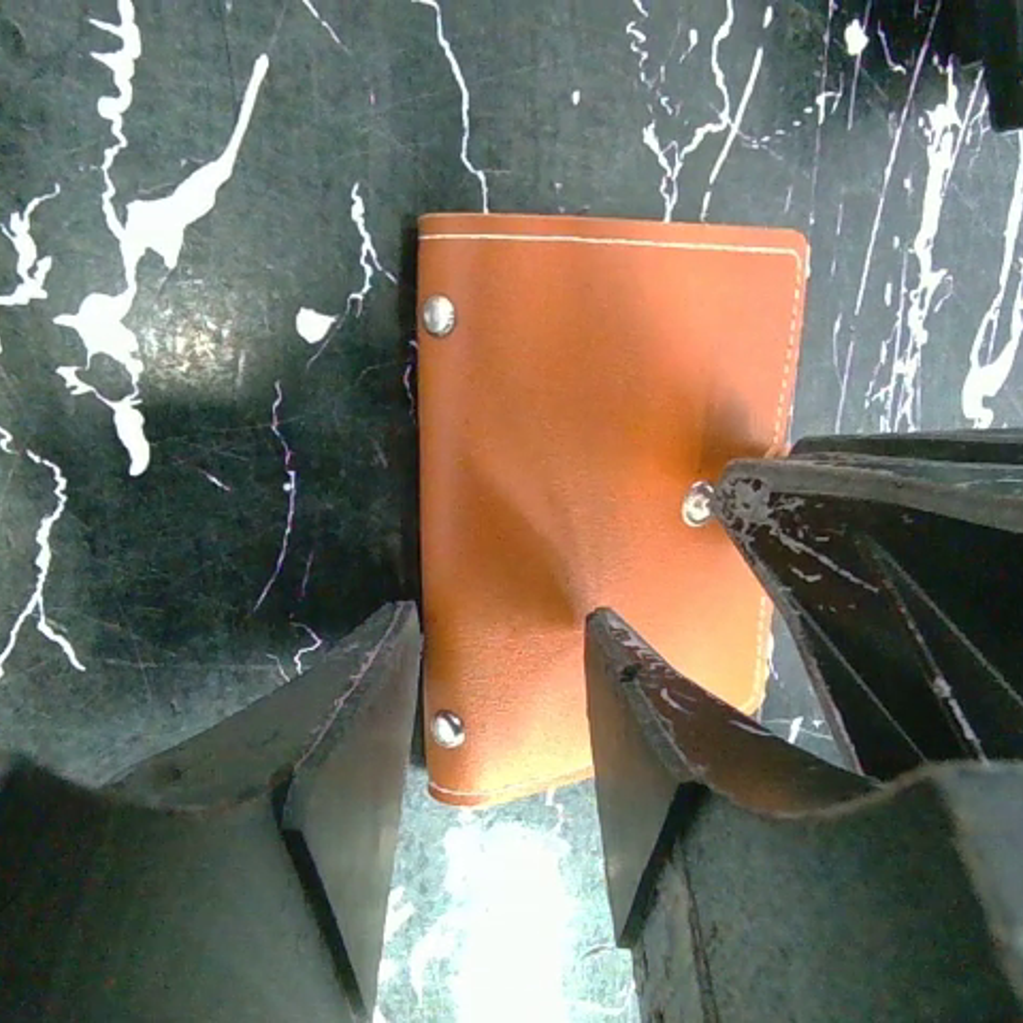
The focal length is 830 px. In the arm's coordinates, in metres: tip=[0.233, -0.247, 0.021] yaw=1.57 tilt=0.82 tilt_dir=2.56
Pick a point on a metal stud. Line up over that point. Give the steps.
Metal stud: at (435, 314)
Where the gripper would land: (496, 626)
Offset right in the image ≈ -0.010 m
Offset up in the image ≈ 0.054 m
Image right, in the arm's axes = (cos(yaw), sin(yaw)) = (cos(1.57), sin(1.57)) = (0.001, 1.000)
Image up, in the arm's axes = (-sin(yaw), cos(yaw)) = (-1.000, 0.001)
Move = offset right × image right + offset up × image up = -0.010 × (0.001, 1.000) + 0.054 × (-1.000, 0.001) = (-0.054, -0.010) m
Target = tip + move = (0.233, -0.247) + (-0.054, -0.010) = (0.179, -0.257) m
Distance to move = √((-0.054)² + (-0.010)²) = 0.055 m
Lined up before the move (within 0.02 m)? 0.055 ≥ 0.02, so no
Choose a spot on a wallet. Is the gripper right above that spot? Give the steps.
Wallet: at (606, 361)
Where the gripper would land: (496, 626)
Offset right in the image ≈ 0.019 m
Offset up in the image ≈ 0.047 m
Image right, in the arm's axes = (cos(yaw), sin(yaw)) = (cos(1.57), sin(1.57)) = (0.001, 1.000)
Image up, in the arm's axes = (-sin(yaw), cos(yaw)) = (-1.000, 0.001)
Move = offset right × image right + offset up × image up = 0.019 × (0.001, 1.000) + 0.047 × (-1.000, 0.001) = (-0.047, 0.019) m
Target = tip + move = (0.233, -0.247) + (-0.047, 0.019) = (0.186, -0.228) m
Distance to move = √((-0.047)² + 0.019²) = 0.051 m
Lined up (within 0.02 m)? 0.051 ≥ 0.02, so no
